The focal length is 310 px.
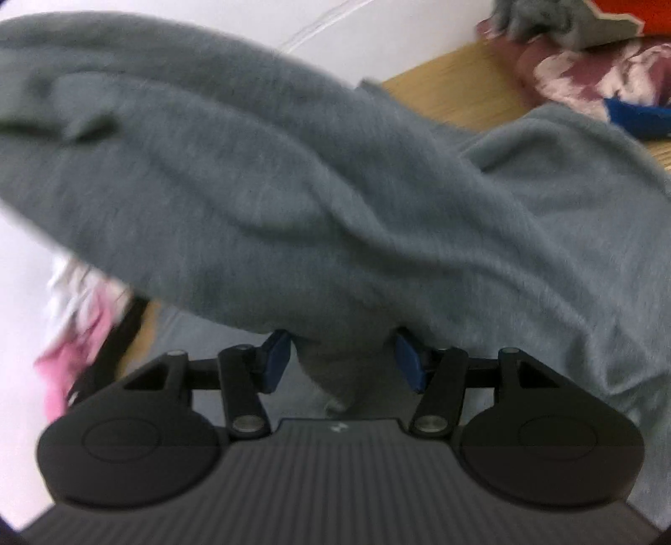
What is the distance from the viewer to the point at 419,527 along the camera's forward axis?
36 millimetres

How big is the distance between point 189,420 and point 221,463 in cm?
1.6

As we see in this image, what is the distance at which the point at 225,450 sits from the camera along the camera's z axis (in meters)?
0.05

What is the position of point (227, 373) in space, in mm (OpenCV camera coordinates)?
(-34, 25, 84)

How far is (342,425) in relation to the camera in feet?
0.20

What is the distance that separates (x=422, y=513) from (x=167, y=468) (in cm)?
4.6

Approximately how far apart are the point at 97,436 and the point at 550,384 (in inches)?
4.67

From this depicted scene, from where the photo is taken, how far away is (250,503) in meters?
0.04

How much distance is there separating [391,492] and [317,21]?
59.0 cm

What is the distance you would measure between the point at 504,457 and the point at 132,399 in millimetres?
85

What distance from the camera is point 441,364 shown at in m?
0.09

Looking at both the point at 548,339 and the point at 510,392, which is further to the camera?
the point at 548,339

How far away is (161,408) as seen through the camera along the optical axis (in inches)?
2.39

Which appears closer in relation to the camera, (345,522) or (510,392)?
(345,522)

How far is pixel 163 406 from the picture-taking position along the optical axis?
62mm

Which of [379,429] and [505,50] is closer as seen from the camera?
[379,429]

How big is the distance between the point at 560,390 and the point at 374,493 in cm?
5.6

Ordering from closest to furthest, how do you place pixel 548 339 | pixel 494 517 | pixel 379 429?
pixel 494 517, pixel 379 429, pixel 548 339

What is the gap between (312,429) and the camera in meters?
0.06

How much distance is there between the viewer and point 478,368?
0.09 meters

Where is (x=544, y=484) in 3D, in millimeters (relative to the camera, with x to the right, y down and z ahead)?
(37, 36, 39)

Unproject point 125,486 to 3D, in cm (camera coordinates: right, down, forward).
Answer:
(-3.9, 3.6, 3.7)

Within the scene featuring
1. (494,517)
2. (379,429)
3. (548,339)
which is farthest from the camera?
(548,339)
